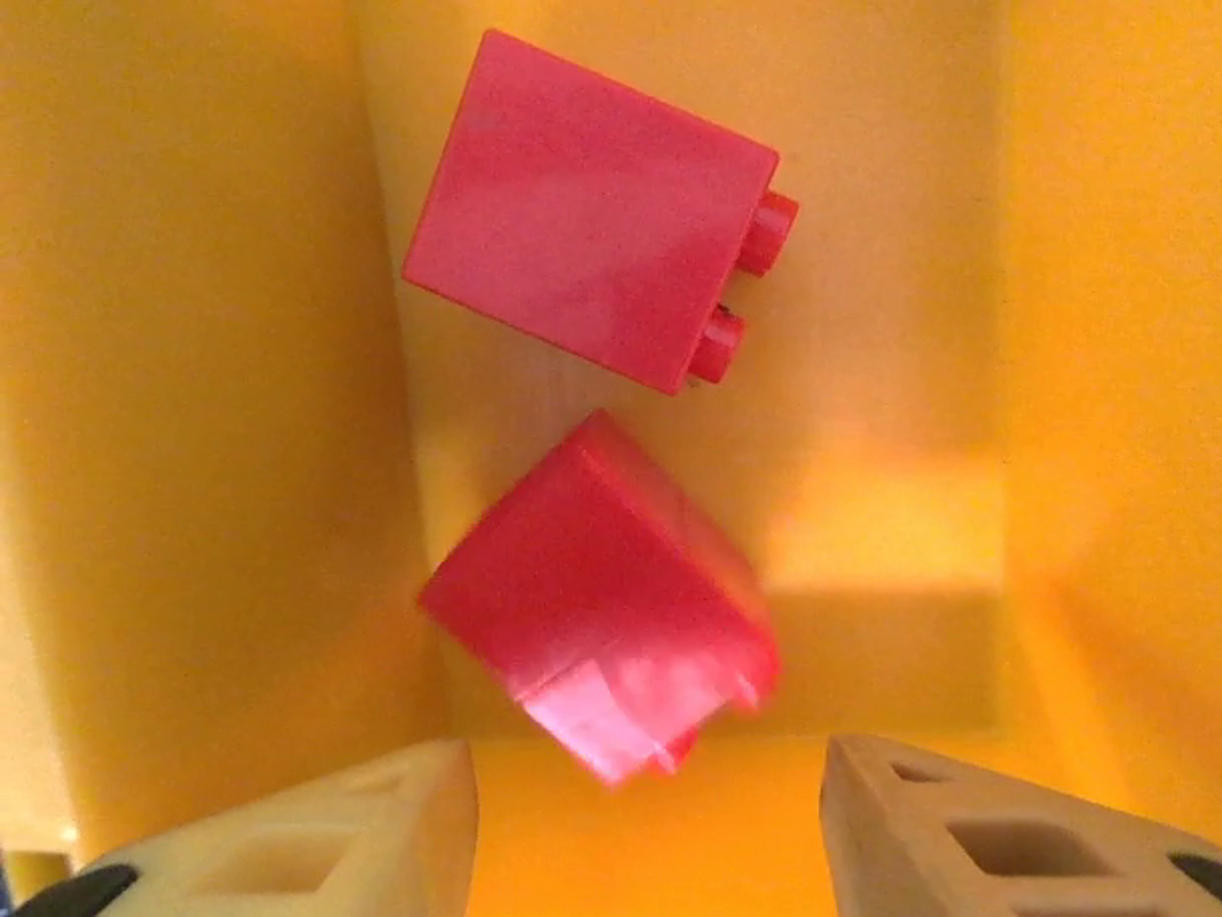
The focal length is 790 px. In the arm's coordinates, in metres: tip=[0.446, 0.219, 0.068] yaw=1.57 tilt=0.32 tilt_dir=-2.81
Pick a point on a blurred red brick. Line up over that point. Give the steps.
Blurred red brick: at (598, 625)
Where the gripper would land: (655, 729)
Error right in the image ≈ -0.007 m
Error up in the image ≈ 0.015 m
Image right, in the arm's axes = (cos(yaw), sin(yaw)) = (cos(1.57), sin(1.57)) = (0.001, 1.000)
Image up, in the arm's axes = (-sin(yaw), cos(yaw)) = (-1.000, 0.001)
Move = error right * image right + error up * image up = -0.007 * (0.001, 1.000) + 0.015 * (-1.000, 0.001) = (-0.015, -0.007) m
Goal = tip + move = (0.446, 0.219) + (-0.015, -0.007) = (0.431, 0.212) m
Distance to move = sqrt((-0.015)^2 + (-0.007)^2) = 0.017 m
Lined up to begin with (within 0.02 m)? 0.017 < 0.02, so yes
